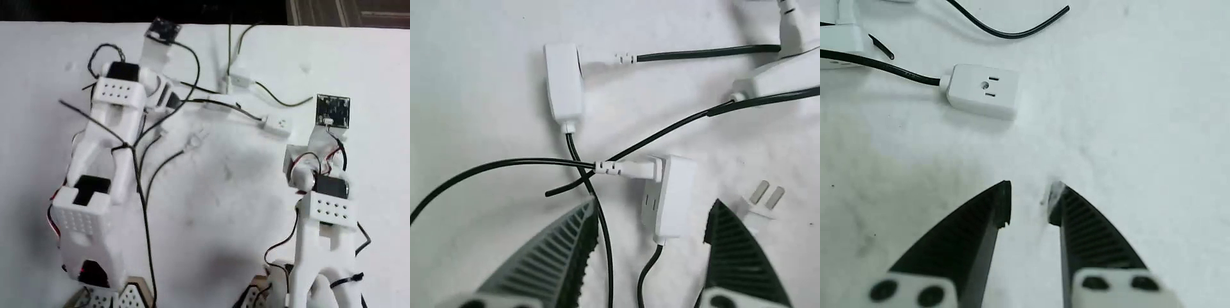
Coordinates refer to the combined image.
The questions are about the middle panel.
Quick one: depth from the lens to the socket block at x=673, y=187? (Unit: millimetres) about 159 mm
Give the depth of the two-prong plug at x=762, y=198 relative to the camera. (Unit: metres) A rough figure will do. about 0.17 m
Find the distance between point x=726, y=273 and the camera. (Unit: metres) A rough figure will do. about 0.09 m
